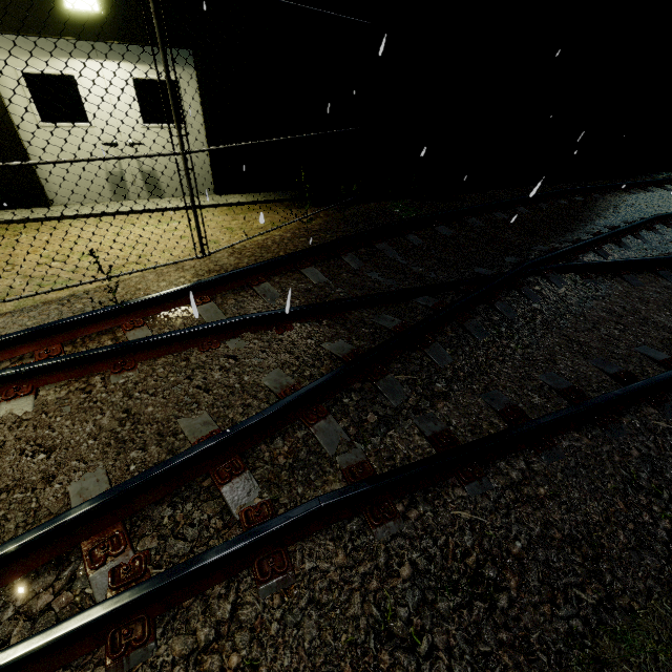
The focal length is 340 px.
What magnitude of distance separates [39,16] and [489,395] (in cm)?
814

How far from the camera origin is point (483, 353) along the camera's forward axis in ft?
11.8

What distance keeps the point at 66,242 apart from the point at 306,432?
5.53 m

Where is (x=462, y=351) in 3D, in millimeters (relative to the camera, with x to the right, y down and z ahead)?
(1337, 161, 3551)

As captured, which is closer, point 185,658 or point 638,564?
point 185,658

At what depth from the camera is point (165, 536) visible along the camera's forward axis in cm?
203

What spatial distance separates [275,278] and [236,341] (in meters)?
1.29

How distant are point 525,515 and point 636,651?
0.80 metres

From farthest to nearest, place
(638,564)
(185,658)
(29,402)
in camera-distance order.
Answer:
(29,402) → (638,564) → (185,658)

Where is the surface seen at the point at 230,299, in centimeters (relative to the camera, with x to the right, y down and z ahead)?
(-126, -43, 402)

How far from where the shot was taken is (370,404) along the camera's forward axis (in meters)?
2.90

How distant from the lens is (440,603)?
1.92m

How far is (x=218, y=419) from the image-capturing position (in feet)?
8.90

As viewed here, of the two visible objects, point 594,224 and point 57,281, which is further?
point 594,224

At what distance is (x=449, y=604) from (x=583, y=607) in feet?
2.70

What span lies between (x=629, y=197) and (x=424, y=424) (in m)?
10.8

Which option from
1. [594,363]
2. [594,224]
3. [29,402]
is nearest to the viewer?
[29,402]

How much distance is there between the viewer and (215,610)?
1.79 metres

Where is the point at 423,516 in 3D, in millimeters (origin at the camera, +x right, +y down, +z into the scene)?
(583, 1197, 2234)

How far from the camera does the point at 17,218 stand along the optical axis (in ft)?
19.3

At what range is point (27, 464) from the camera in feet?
7.68

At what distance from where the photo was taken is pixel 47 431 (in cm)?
255

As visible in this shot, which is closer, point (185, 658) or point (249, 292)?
point (185, 658)
